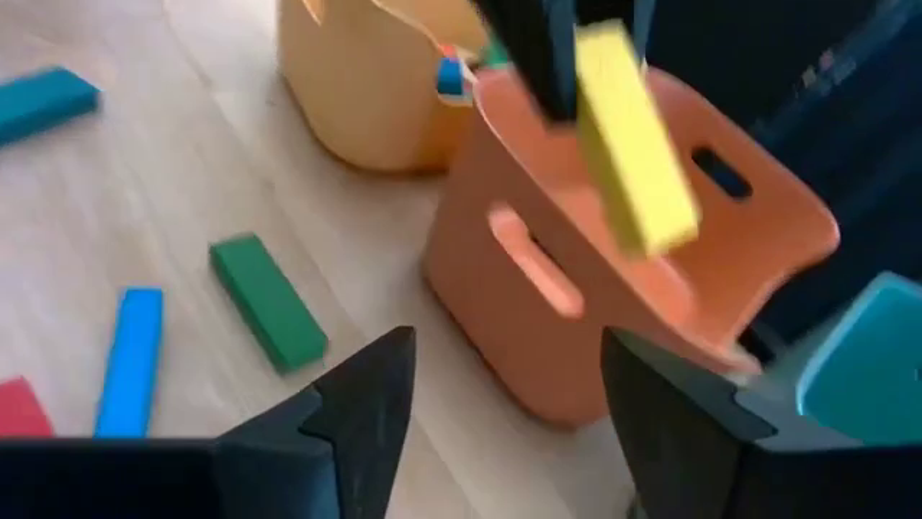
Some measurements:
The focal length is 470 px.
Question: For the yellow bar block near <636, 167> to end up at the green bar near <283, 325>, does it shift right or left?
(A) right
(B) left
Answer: B

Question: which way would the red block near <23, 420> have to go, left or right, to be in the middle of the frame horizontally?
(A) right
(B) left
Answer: A

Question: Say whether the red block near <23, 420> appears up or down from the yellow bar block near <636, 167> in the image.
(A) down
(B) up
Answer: A

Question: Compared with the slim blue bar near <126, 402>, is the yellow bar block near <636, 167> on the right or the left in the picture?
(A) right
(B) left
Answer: A

